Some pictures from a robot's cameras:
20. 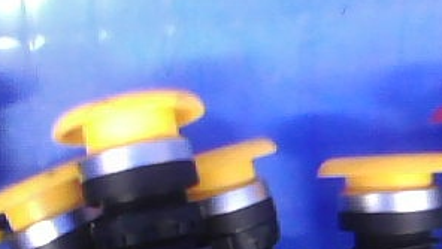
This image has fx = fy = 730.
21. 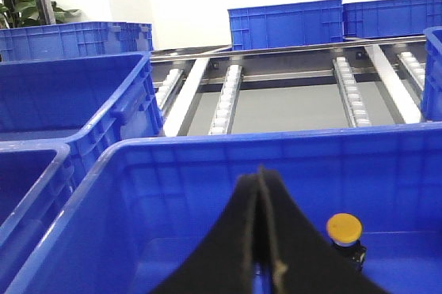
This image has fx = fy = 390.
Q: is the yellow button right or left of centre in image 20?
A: Left
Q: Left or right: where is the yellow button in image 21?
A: Right
